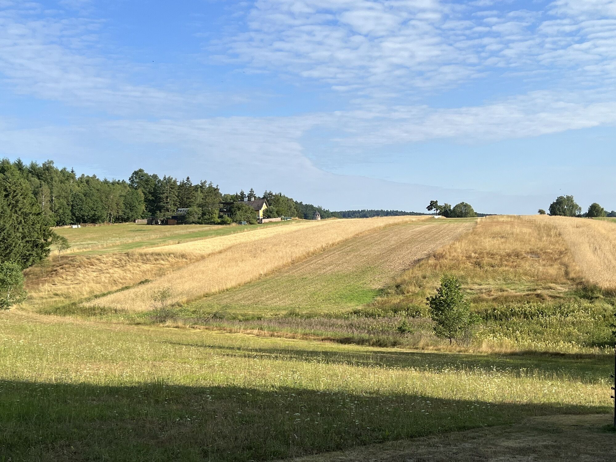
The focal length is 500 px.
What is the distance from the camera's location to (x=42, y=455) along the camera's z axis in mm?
7141

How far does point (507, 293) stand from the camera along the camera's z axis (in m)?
40.5

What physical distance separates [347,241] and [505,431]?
2644 inches

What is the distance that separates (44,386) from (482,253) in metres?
50.1

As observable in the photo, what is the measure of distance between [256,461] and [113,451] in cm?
213

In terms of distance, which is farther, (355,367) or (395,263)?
(395,263)

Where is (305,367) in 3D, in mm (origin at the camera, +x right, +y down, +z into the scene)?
(-87, 4539, 16797)

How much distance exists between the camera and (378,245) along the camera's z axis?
70375 millimetres

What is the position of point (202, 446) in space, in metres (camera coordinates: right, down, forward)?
(-1.67, 3.41, 8.00)

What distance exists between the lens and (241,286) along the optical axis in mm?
52594

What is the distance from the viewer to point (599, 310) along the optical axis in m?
34.3

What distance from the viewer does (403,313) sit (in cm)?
3838

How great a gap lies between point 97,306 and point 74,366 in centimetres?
3309

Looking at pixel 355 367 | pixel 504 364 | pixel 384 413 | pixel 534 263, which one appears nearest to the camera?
pixel 384 413

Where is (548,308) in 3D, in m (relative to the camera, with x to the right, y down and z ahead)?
(17.16, 5.53, 36.00)

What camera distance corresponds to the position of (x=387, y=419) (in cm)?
983

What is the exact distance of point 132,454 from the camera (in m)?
7.43

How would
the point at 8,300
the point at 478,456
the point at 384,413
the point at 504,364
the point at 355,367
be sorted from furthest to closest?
the point at 8,300
the point at 504,364
the point at 355,367
the point at 384,413
the point at 478,456

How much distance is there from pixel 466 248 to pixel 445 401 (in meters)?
48.9

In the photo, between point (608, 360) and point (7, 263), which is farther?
point (7, 263)

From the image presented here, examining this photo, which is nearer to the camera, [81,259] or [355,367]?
[355,367]

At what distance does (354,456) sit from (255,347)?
58.3ft

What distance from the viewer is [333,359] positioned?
794 inches
